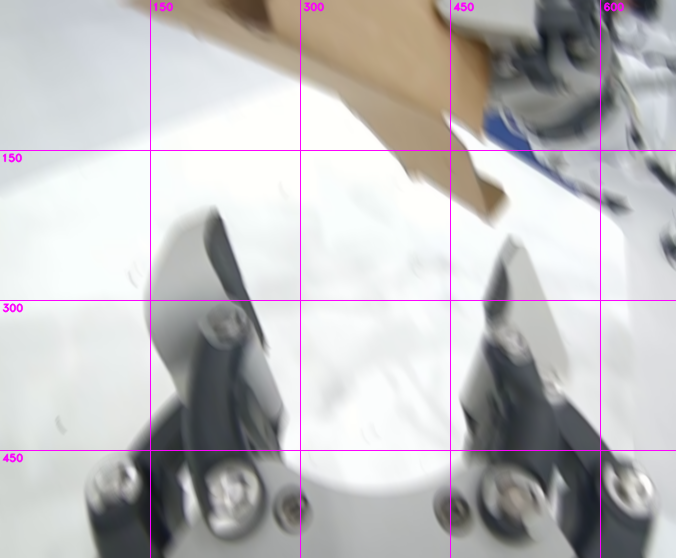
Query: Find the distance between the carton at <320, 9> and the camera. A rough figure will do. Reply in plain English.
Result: The estimated depth of the carton at <320, 9> from the camera is 10 centimeters.
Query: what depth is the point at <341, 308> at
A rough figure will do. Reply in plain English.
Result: The z-distance from the camera to the point at <341, 308> is 35 centimeters.
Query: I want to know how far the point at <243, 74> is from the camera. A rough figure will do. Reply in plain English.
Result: The point at <243, 74> is at a depth of 187 centimeters.
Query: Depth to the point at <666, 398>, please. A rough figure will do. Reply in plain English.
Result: From where the picture was taken, the point at <666, 398> is about 148 centimeters away.
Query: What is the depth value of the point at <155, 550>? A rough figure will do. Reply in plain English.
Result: In this image, the depth of the point at <155, 550> is roughly 7 centimeters.
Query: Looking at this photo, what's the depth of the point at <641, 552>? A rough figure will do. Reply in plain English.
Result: The estimated depth of the point at <641, 552> from the camera is 6 centimeters.
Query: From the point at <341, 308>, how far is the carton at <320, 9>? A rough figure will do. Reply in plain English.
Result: Measured in 3D, the distance from the point at <341, 308> to the carton at <320, 9> is 27 centimeters.
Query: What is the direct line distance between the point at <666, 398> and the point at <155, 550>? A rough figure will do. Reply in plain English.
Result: The real-world distance between the point at <666, 398> and the point at <155, 550> is approximately 205 centimeters.
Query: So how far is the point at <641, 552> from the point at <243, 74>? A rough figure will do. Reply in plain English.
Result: The distance separating the point at <641, 552> and the point at <243, 74> is roughly 217 centimeters.
